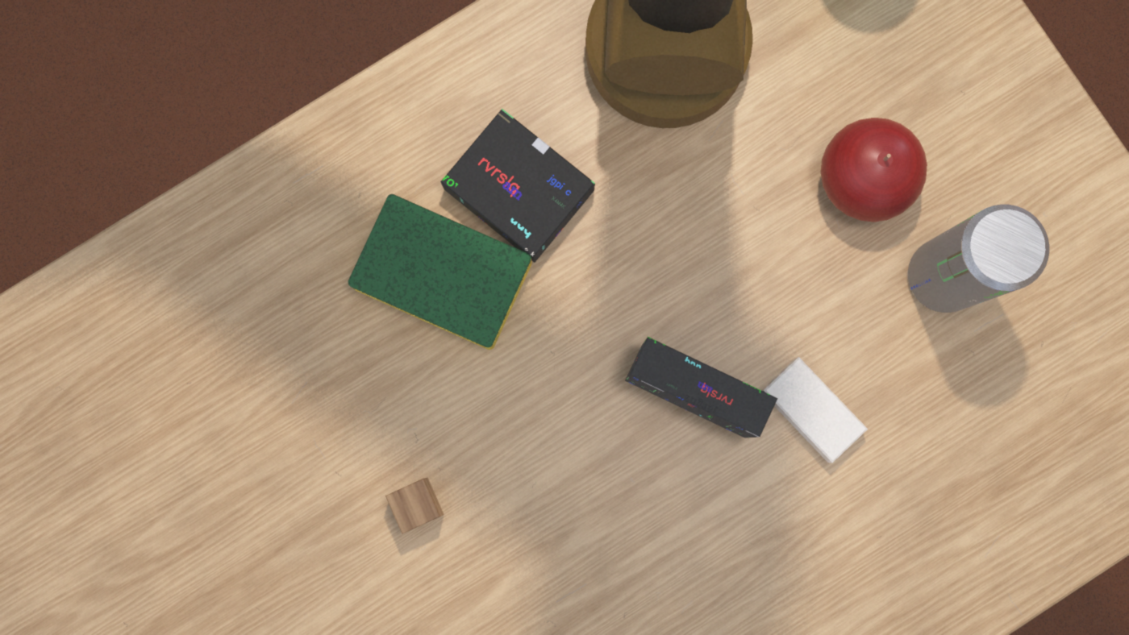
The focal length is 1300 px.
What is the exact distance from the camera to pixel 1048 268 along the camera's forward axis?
91.2 cm

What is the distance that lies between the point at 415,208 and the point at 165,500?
0.27 metres

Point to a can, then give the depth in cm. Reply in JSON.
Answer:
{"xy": [979, 259], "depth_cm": 77.8}

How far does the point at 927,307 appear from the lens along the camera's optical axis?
2.966 ft

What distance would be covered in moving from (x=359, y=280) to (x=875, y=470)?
0.38 meters

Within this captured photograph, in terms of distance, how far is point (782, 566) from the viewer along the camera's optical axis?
2.926 feet

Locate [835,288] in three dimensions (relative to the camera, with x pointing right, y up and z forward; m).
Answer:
(0.190, 0.021, 0.911)

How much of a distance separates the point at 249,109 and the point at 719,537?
1202 millimetres

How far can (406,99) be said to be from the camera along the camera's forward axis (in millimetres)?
926

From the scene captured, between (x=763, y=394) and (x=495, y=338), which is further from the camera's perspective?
(x=495, y=338)

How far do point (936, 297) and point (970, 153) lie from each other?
4.80 inches

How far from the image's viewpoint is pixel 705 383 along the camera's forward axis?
2.727 feet

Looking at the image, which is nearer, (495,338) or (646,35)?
(646,35)

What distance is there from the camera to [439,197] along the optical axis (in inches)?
36.17

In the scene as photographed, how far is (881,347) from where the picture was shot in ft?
2.98

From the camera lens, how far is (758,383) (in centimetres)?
90.5

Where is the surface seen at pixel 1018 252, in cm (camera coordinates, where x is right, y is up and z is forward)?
(27.3, 3.9, 77.8)

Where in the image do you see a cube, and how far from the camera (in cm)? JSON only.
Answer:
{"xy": [414, 505], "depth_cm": 86.9}

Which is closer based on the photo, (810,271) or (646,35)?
(646,35)
